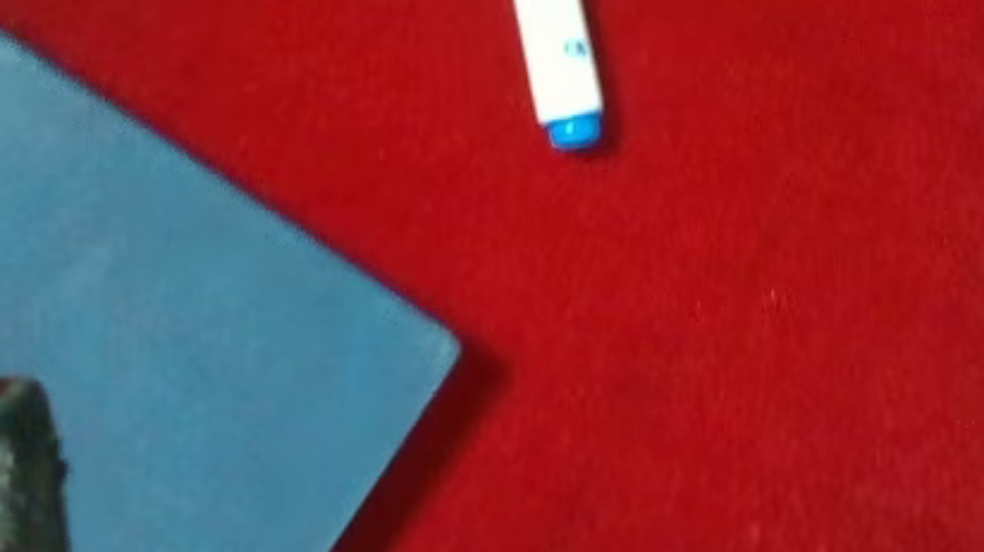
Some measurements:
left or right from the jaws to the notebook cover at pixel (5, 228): left
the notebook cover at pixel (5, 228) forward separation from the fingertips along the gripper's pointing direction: 0.202 m
